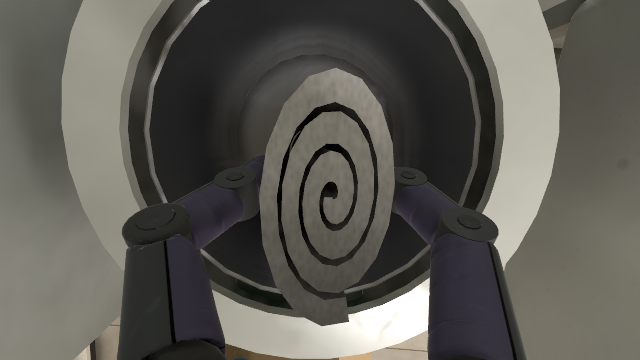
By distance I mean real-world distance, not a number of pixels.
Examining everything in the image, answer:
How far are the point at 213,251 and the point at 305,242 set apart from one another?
17.6 cm

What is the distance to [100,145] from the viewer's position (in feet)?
0.575

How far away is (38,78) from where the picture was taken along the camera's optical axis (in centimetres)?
21.6

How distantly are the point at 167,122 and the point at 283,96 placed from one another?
210 millimetres

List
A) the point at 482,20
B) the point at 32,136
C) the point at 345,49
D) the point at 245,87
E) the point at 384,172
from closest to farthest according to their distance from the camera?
the point at 384,172
the point at 482,20
the point at 32,136
the point at 345,49
the point at 245,87

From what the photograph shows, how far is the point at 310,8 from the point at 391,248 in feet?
0.759

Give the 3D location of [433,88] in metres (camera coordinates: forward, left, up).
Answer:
(0.243, -0.104, 0.084)

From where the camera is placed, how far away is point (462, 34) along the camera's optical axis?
0.828 ft

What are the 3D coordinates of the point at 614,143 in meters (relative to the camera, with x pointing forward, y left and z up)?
(0.243, -0.271, 0.034)

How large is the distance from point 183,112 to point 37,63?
0.377ft

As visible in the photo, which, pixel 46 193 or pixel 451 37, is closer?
pixel 451 37

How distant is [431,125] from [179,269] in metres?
0.264

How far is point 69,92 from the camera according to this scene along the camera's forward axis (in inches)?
6.64

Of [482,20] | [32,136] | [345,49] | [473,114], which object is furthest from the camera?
[345,49]

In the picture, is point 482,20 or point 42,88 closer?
point 482,20

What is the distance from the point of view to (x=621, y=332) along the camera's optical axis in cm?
22.1

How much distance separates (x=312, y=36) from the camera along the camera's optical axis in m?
0.310

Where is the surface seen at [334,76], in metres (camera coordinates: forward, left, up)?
(0.065, -0.004, 0.025)

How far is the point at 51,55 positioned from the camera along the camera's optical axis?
22.5cm

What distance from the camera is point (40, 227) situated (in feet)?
0.756

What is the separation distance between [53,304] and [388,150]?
0.348 m

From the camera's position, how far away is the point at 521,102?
0.173 meters

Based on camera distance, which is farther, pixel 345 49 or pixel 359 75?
pixel 359 75
